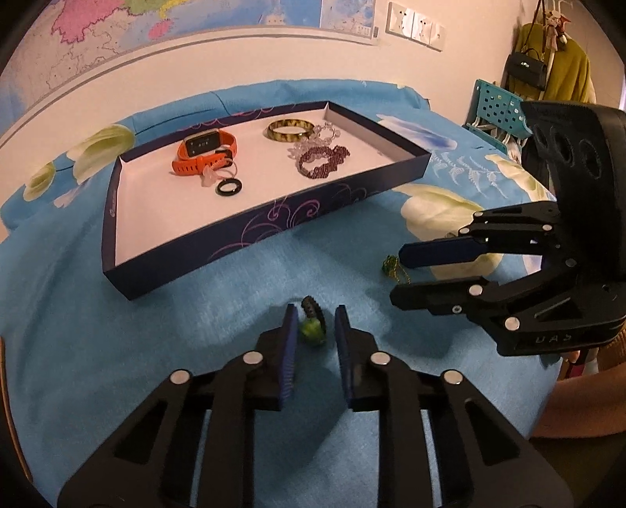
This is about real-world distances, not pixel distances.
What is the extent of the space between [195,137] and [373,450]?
0.997 ft

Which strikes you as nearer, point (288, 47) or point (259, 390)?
point (259, 390)

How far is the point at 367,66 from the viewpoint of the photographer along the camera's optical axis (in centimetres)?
40.7

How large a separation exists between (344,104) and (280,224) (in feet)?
1.26

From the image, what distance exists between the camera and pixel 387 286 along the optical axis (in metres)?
0.15

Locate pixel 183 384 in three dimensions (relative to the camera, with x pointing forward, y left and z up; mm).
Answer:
(61, 42, -43)

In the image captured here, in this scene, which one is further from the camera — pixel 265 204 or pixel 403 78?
pixel 403 78

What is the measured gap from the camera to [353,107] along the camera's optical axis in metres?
0.39

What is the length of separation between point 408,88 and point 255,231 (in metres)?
0.61

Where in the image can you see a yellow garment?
(563, 70)

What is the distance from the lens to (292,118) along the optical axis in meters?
0.29

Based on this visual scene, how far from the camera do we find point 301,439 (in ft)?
0.29

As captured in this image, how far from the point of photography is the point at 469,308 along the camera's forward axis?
0.317 ft

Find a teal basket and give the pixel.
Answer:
(499, 110)

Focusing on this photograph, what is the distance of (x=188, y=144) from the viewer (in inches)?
8.57

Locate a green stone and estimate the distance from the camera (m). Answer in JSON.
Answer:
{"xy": [313, 328], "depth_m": 0.115}

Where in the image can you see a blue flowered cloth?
(117, 352)

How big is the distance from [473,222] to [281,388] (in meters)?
0.17

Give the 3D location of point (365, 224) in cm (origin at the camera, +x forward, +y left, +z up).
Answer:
(18.2, -3.9, 2.1)

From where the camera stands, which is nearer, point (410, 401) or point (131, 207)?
point (410, 401)

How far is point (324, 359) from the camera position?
0.12 meters
